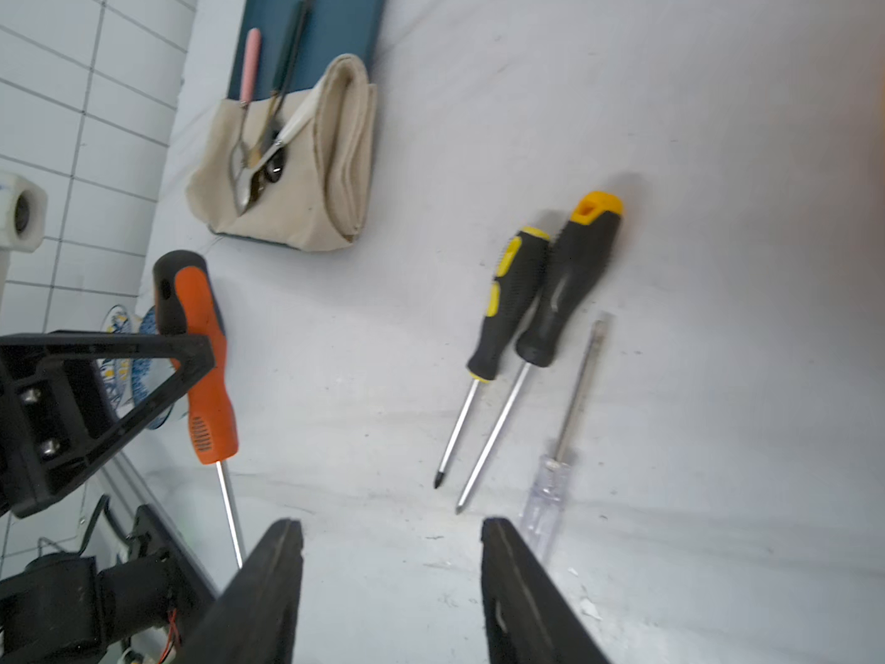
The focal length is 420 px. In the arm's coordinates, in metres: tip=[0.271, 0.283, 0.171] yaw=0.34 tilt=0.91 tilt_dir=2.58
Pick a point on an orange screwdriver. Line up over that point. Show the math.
Orange screwdriver: at (186, 304)
Where the gripper would land: (586, 462)
Offset right in the picture ≈ -0.119 m
Offset up in the picture ≈ 0.065 m
Picture right, in the arm's axes = (cos(yaw), sin(yaw)) = (cos(0.34), sin(0.34)) = (0.943, 0.333)
Picture up, in the arm's axes = (-sin(yaw), cos(yaw)) = (-0.333, 0.943)
Move = offset right × picture right + offset up × picture up = -0.119 × (0.943, 0.333) + 0.065 × (-0.333, 0.943) = (-0.134, 0.022) m
Goal = tip + move = (0.271, 0.283) + (-0.134, 0.022) = (0.137, 0.305) m
Distance to move = √((-0.134)² + 0.022²) = 0.136 m
Lined up before the move (within 0.02 m)? 0.136 ≥ 0.02, so no
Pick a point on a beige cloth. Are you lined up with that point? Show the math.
Beige cloth: at (308, 212)
Where the gripper would land: (586, 462)
Offset right in the picture ≈ -0.197 m
Offset up in the picture ≈ 0.167 m
Picture right, in the arm's axes = (cos(yaw), sin(yaw)) = (cos(0.34), sin(0.34)) = (0.943, 0.333)
Picture up, in the arm's axes = (-sin(yaw), cos(yaw)) = (-0.333, 0.943)
Move = offset right × picture right + offset up × picture up = -0.197 × (0.943, 0.333) + 0.167 × (-0.333, 0.943) = (-0.241, 0.092) m
Goal = tip + move = (0.271, 0.283) + (-0.241, 0.092) = (0.030, 0.375) m
Distance to move = √((-0.241)² + 0.092²) = 0.258 m
Lined up (within 0.02 m)? 0.258 ≥ 0.02, so no
